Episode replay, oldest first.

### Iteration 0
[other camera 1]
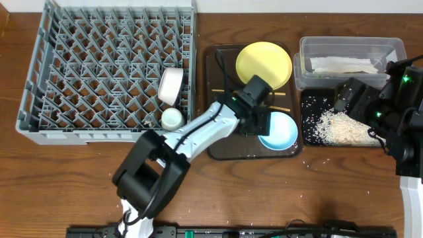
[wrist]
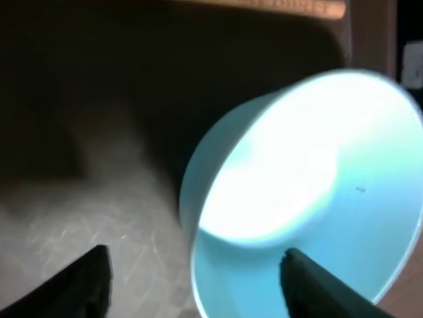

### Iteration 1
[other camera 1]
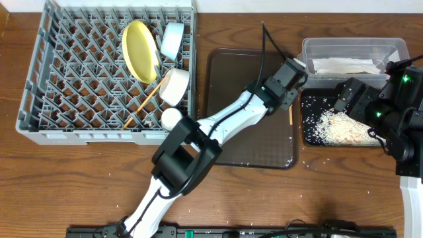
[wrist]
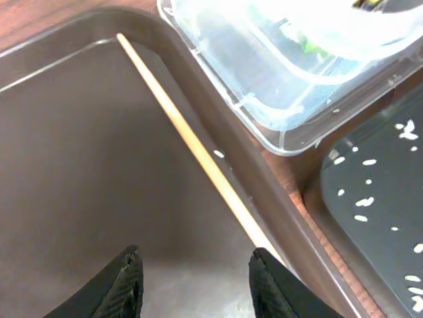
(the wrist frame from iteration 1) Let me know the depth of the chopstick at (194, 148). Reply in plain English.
About 165 mm.
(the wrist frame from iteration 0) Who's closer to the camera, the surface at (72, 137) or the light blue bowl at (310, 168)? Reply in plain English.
The surface at (72, 137) is closer to the camera.
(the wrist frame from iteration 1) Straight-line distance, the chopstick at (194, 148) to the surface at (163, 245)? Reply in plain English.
Straight line: 56 mm.
